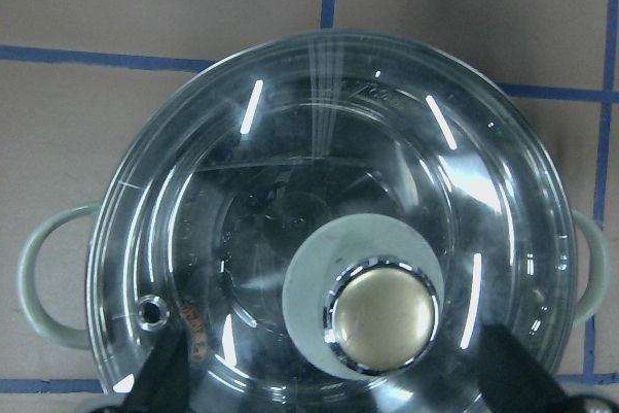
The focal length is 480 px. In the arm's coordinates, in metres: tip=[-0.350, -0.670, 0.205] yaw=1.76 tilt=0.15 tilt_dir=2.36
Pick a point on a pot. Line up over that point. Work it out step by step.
Pot: at (336, 257)
Where the gripper would land: (326, 331)
Offset right in the image ≈ 0.007 m
Offset up in the image ≈ 0.022 m
Image right, in the arm's axes = (cos(yaw), sin(yaw)) = (cos(1.76), sin(1.76)) = (-0.188, 0.982)
Image up, in the arm's axes = (-sin(yaw), cos(yaw)) = (-0.982, -0.188)
Move = offset right × image right + offset up × image up = 0.007 × (-0.188, 0.982) + 0.022 × (-0.982, -0.188) = (-0.023, 0.003) m
Goal = tip + move = (-0.350, -0.670) + (-0.023, 0.003) = (-0.373, -0.667) m
Distance to move = √((-0.023)² + 0.003²) = 0.023 m
Already lined up (within 0.02 m)? 0.023 ≥ 0.02, so no
